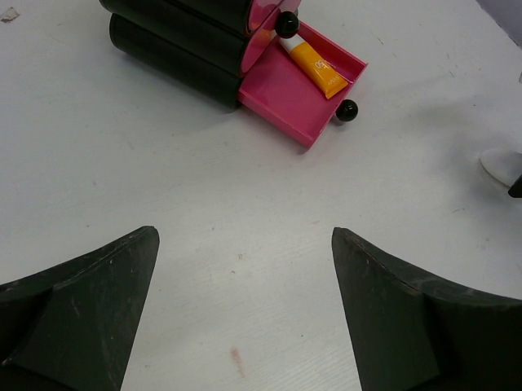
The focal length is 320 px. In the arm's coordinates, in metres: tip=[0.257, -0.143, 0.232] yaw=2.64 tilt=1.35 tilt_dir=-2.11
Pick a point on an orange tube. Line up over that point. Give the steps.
Orange tube: at (316, 68)
Spot straight below the gripper: (217, 304)
Offset right in the picture ≈ 0.120 m
Offset up in the picture ≈ 0.322 m
Picture right, in the arm's axes = (cos(yaw), sin(yaw)) = (cos(2.64), sin(2.64)) = (-0.877, 0.481)
Picture up, in the arm's axes = (-sin(yaw), cos(yaw)) = (-0.481, -0.877)
Move = offset right × picture right + offset up × picture up = 0.120 × (-0.877, 0.481) + 0.322 × (-0.481, -0.877) = (-0.260, -0.225) m
New position = tip + move = (0.257, -0.143) + (-0.260, -0.225) = (-0.003, -0.368) m
Distance to move = √((-0.260)² + (-0.225)²) = 0.344 m
Lined up already (within 0.02 m)? 0.344 ≥ 0.02, so no
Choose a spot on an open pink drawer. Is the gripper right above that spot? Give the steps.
Open pink drawer: at (281, 94)
Spot straight below the gripper: (217, 304)
Offset right in the picture ≈ 0.072 m
Offset up in the picture ≈ 0.288 m
Picture right, in the arm's axes = (cos(yaw), sin(yaw)) = (cos(2.64), sin(2.64)) = (-0.877, 0.481)
Picture up, in the arm's axes = (-sin(yaw), cos(yaw)) = (-0.481, -0.877)
Move = offset right × picture right + offset up × picture up = 0.072 × (-0.877, 0.481) + 0.288 × (-0.481, -0.877) = (-0.202, -0.218) m
New position = tip + move = (0.257, -0.143) + (-0.202, -0.218) = (0.055, -0.361) m
Distance to move = √((-0.202)² + (-0.218)²) = 0.297 m
Lined up (within 0.02 m)? 0.297 ≥ 0.02, so no
